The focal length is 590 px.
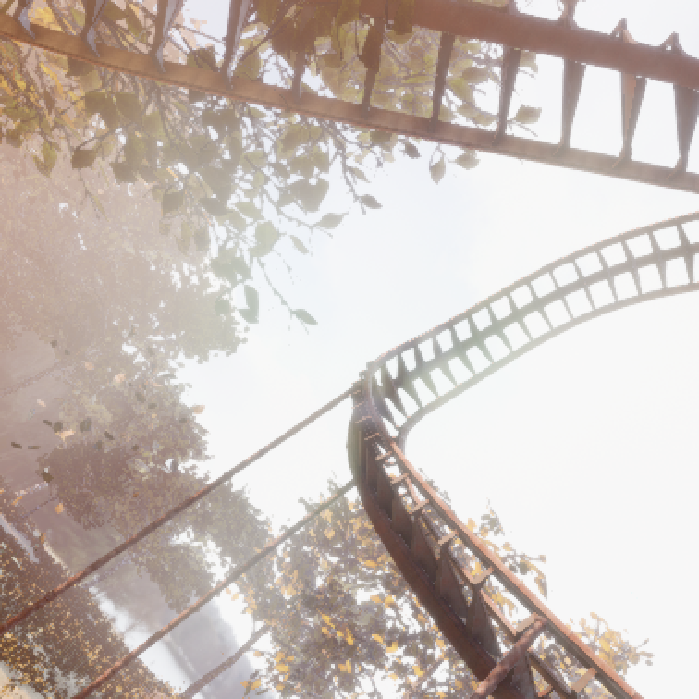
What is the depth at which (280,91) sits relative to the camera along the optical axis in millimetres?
8190

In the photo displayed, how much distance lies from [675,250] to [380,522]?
13592mm

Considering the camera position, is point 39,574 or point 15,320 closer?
point 39,574

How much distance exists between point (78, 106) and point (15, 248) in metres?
64.5

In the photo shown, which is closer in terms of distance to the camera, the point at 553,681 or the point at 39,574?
the point at 553,681

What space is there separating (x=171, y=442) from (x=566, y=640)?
69.9 metres

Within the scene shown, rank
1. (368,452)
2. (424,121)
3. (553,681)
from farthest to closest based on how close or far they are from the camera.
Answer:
(368,452), (553,681), (424,121)

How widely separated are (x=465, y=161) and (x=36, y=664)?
26989mm

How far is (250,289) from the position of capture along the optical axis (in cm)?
1586

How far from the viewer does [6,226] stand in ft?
225

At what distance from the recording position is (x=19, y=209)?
74.8 m

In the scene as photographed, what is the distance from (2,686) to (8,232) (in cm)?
6575

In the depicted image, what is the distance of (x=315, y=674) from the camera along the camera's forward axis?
65099mm

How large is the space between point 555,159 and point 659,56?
1.80 m

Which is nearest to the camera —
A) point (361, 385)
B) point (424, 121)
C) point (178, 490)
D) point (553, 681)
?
point (424, 121)

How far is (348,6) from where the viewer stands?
7.12 metres

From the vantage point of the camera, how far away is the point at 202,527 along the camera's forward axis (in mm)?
67346

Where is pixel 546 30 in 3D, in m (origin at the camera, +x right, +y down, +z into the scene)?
(2.55, -4.06, 7.47)

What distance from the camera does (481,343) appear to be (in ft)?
66.8

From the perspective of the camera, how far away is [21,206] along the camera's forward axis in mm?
74146

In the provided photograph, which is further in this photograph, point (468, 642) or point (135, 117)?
point (135, 117)

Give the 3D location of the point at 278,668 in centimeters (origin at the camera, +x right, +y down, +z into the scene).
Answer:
(-506, 2387, 4405)

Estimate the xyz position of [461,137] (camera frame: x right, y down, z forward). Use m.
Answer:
(1.58, -2.89, 8.11)
